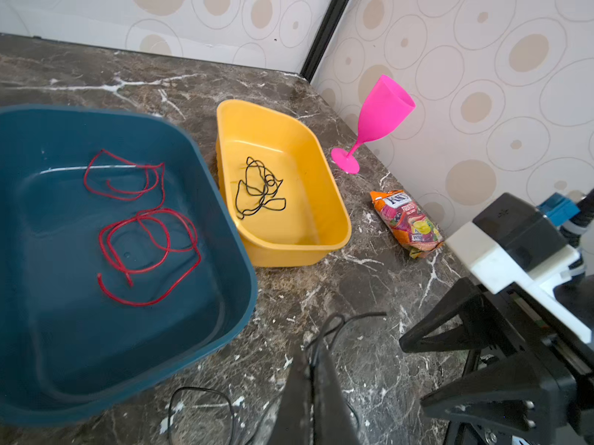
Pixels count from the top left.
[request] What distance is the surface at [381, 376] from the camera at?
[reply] 298 millimeters
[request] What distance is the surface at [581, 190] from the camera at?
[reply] 451 millimeters
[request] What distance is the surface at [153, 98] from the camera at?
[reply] 397 millimeters
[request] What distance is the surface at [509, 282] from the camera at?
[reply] 131 millimeters
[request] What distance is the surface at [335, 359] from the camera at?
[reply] 285 millimeters
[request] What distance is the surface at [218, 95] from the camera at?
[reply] 480 millimeters
